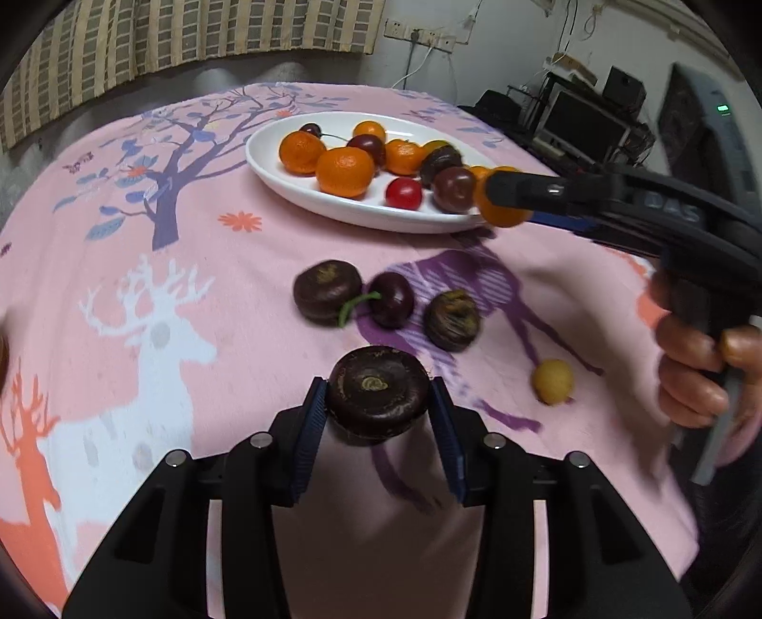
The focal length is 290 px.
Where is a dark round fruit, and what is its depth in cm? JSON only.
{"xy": [376, 394], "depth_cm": 10.6}
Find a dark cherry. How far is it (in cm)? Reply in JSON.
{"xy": [395, 306], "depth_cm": 14.3}
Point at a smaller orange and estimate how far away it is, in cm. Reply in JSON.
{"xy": [300, 151], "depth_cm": 20.9}
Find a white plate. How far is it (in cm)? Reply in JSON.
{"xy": [366, 211], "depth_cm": 16.6}
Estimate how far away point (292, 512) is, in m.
0.093
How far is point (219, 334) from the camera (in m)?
0.134
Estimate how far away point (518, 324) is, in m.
0.179
